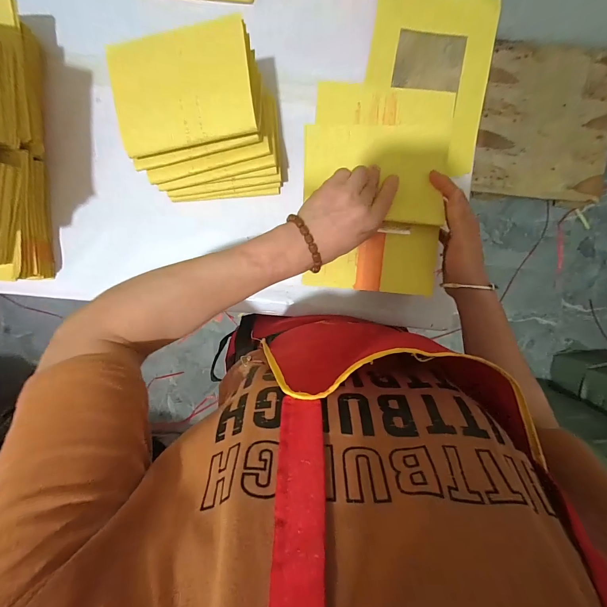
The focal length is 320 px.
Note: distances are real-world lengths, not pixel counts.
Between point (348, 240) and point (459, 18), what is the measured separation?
37.8 cm

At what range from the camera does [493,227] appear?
52.65 inches

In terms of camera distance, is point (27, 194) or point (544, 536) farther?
point (27, 194)

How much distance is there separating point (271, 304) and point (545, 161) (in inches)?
54.14

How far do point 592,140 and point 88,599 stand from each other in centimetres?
177.0

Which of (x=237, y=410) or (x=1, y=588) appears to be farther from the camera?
(x=237, y=410)

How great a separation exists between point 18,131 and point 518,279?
5.297 ft

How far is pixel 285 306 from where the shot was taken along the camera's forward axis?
46.3cm

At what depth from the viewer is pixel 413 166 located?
13.86 inches

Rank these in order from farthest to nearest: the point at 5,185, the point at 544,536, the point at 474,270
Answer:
the point at 5,185
the point at 474,270
the point at 544,536

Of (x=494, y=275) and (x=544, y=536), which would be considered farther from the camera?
(x=494, y=275)

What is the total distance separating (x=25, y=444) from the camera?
0.608 feet

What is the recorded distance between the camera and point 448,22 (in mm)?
426

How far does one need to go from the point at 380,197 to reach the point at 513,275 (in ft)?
4.332

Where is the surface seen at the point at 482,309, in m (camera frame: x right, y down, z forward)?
(0.195, 0.007, 0.346)

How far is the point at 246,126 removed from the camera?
13.10 inches

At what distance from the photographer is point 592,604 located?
0.445 ft

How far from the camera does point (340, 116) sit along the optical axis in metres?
0.357

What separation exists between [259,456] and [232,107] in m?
0.328

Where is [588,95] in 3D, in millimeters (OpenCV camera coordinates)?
(1080, -789, 1200)

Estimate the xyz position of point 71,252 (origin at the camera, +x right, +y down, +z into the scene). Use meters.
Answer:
(-0.339, -0.074, 0.464)

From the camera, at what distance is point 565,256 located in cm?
134.8

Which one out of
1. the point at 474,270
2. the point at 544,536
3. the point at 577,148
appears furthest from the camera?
the point at 577,148
